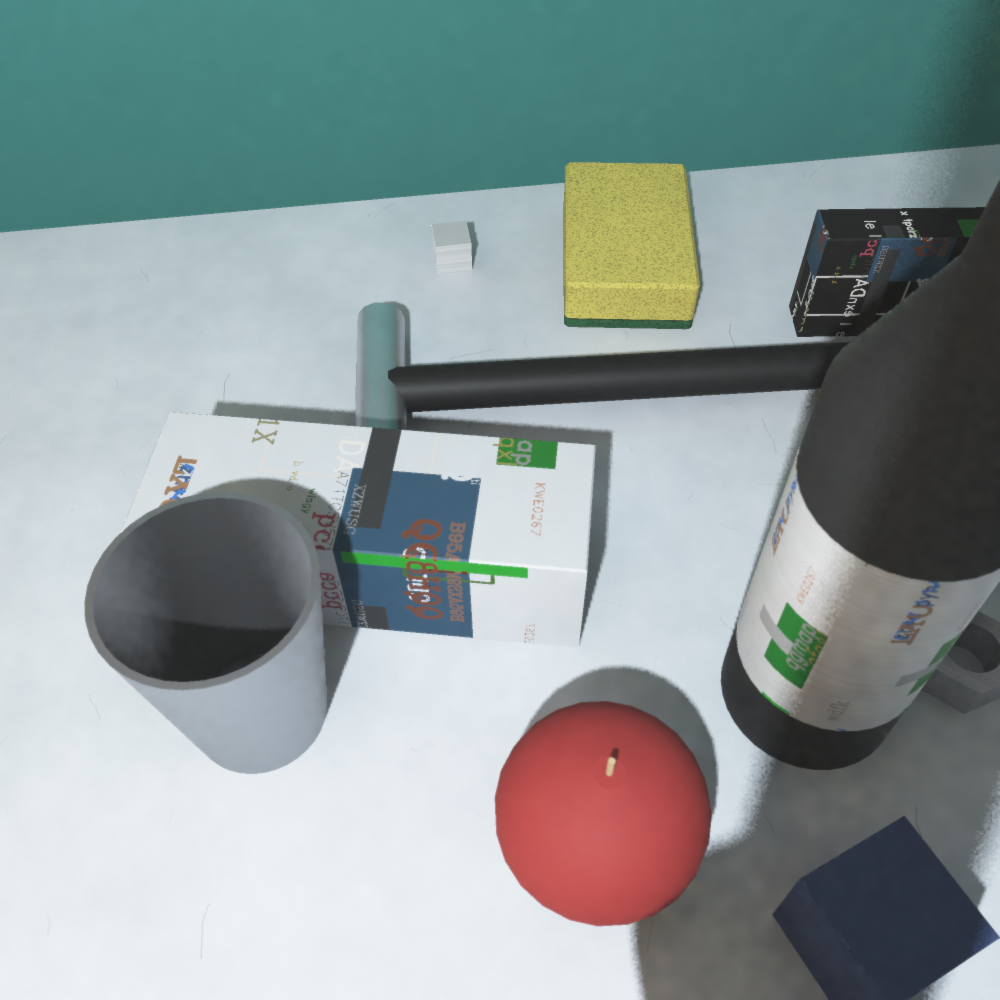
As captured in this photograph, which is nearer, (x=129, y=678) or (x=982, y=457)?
(x=982, y=457)

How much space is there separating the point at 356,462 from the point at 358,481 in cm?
1.1

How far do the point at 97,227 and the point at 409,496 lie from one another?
35.1cm

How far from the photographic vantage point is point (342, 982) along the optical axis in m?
0.382

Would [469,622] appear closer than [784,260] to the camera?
Yes

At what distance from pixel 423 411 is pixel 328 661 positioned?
0.153 meters

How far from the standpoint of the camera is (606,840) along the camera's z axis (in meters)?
0.344

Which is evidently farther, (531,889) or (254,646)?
(254,646)

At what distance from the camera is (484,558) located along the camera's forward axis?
1.371 ft

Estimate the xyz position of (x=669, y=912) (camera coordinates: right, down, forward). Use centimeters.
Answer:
(6.6, 16.1, 39.7)

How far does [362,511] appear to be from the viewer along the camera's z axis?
1.419 ft

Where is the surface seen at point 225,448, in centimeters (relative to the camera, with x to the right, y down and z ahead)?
(-12.3, -2.3, 45.4)

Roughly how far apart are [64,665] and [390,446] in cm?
18.0

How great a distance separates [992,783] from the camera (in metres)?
0.427

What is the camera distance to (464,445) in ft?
1.490

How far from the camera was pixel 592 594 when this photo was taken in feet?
1.586

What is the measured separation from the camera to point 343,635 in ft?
1.546
